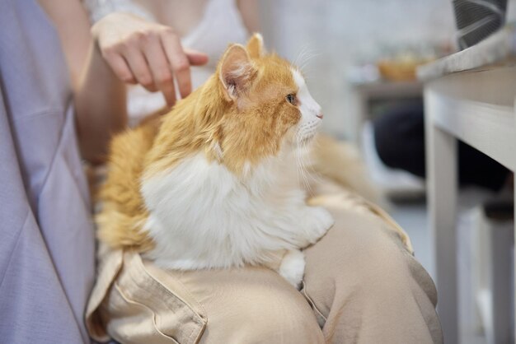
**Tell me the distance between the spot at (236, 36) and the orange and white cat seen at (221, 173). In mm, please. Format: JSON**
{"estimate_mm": 352}

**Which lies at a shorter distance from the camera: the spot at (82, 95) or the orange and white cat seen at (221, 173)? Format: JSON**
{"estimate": "orange and white cat seen at (221, 173)"}

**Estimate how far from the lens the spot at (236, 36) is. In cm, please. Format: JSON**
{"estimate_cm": 108.4}

